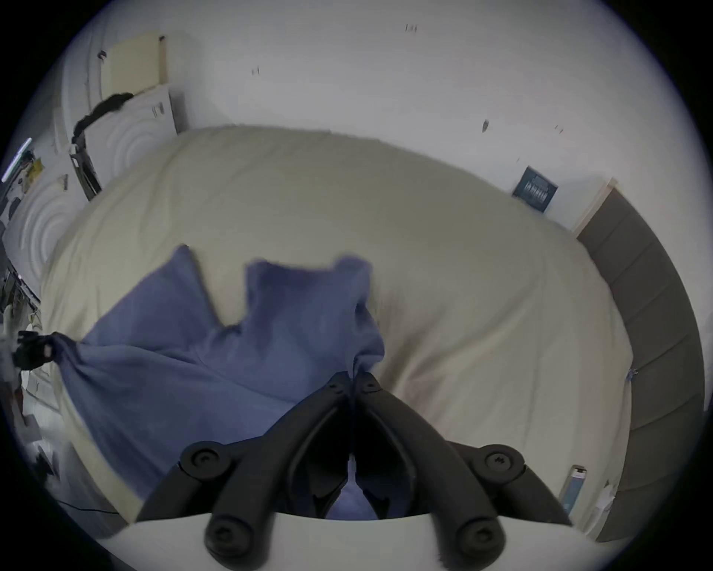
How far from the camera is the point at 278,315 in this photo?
7.80 inches

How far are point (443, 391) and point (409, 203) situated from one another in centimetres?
34.5

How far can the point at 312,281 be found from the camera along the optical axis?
21.9cm

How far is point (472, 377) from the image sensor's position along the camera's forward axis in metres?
0.215

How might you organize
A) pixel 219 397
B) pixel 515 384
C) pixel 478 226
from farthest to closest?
pixel 478 226
pixel 515 384
pixel 219 397

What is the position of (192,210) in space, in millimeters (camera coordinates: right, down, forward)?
(-323, -147, 315)

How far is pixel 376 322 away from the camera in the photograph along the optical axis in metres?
0.242

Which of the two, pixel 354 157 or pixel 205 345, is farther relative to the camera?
pixel 354 157

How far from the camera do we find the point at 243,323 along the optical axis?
0.200 meters

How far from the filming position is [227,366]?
17.5 centimetres

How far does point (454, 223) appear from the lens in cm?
38.3

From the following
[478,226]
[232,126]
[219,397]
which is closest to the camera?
[219,397]

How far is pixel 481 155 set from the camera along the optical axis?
618 millimetres

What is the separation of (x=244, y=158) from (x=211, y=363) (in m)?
0.533

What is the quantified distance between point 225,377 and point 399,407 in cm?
18.5

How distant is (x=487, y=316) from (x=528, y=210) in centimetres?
57.4

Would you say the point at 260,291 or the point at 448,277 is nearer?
the point at 260,291

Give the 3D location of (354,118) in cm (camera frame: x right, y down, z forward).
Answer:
(-0.9, -66.7, 67.3)

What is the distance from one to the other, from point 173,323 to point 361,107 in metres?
0.890

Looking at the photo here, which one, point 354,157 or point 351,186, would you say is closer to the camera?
point 351,186

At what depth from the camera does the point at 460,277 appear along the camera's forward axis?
299 mm

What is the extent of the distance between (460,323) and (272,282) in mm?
238

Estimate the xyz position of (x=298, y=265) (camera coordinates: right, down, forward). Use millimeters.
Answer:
(-78, -27, 274)
